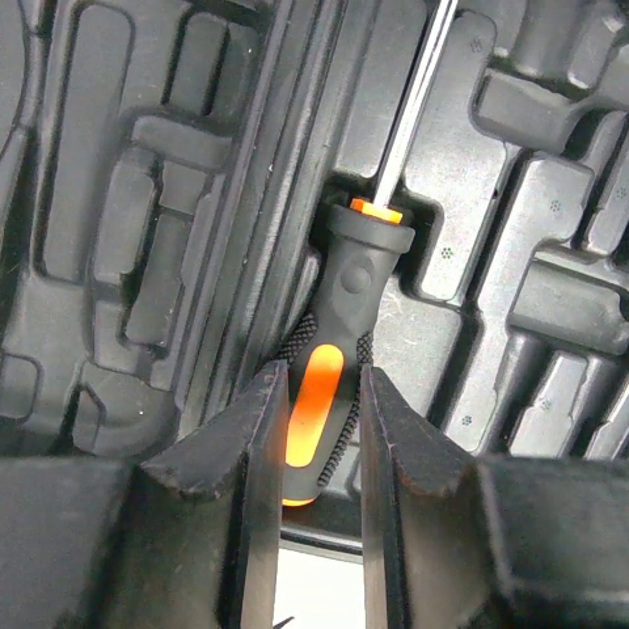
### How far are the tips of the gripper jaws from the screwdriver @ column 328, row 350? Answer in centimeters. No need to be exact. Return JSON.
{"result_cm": 1}

